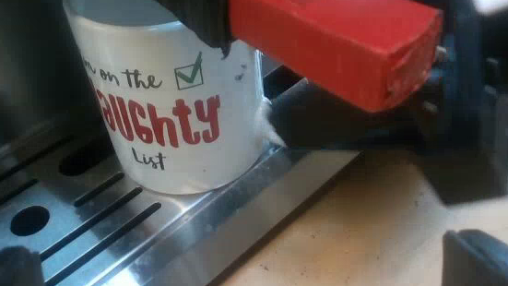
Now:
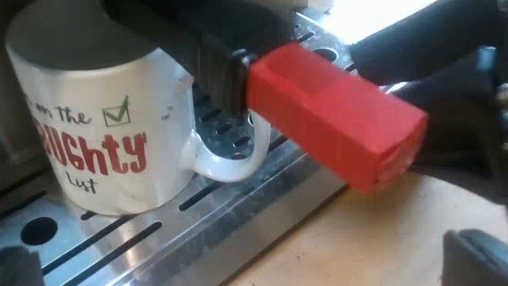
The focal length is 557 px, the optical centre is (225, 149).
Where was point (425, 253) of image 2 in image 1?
[449, 223]
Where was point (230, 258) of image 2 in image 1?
[237, 238]
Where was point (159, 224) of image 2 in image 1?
[158, 205]
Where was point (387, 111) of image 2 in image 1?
[394, 11]
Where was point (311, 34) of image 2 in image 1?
hidden
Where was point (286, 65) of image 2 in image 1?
out of view
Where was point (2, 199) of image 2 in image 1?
out of view
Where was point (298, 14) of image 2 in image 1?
out of view
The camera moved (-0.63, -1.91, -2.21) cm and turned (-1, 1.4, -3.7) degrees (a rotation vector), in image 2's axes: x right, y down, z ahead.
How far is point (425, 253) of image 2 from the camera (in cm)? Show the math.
Same point in image 1: (449, 223)
Lens distortion: small
Without the rotation = (449, 223) rotated by (1, -1.4, 3.7) degrees = (428, 226)
Shift in y = 226 - 253 = -27 px
Pixels from centre = 226 - 149 = 77 px
Depth = (focal length · move down - pixels from centre · move ahead) / shift = (557 · (-1.91) - 77 · (-2.21)) / (-27) = (-1063.87 - (-170.17)) / (-27) = -893.7 / (-27) = 33.1 cm
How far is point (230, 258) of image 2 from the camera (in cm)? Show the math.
Same point in image 1: (237, 238)
Lens distortion: small
Without the rotation = (237, 238) rotated by (1, -1.4, 3.7) degrees = (218, 228)
Shift in y = 228 - 258 = -30 px
Pixels from centre = 228 - 149 = 79 px
Depth = (focal length · move down - pixels from centre · move ahead) / shift = (557 · (-1.91) - 79 · (-2.21)) / (-30) = (-1063.87 - (-174.59)) / (-30) = -889.28 / (-30) = 29.6 cm
